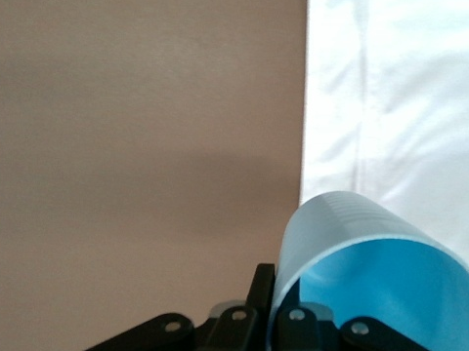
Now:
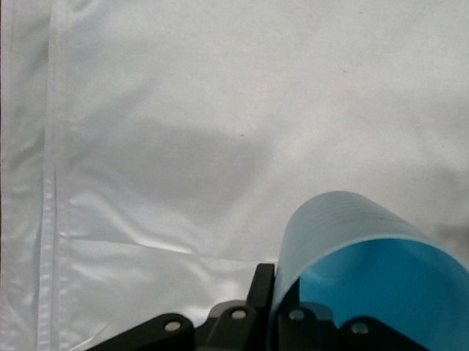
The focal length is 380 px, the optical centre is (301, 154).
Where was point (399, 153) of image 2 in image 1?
out of view
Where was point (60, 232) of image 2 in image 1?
out of view
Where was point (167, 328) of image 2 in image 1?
on the gripper
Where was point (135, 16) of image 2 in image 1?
[443, 175]
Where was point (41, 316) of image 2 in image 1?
out of view
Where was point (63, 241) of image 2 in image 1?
out of view
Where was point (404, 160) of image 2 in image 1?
out of view
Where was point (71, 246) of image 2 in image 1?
out of view
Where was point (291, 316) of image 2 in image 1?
on the gripper
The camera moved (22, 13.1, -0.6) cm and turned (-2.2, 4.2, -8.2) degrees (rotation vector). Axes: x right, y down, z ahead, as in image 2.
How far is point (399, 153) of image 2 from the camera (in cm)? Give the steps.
Match in image 1: out of view, so can't triangulate
Estimated depth ≈ 33.0 cm
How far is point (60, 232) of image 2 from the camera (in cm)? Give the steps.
Match in image 1: out of view, so can't triangulate
Estimated depth ≈ 35.3 cm
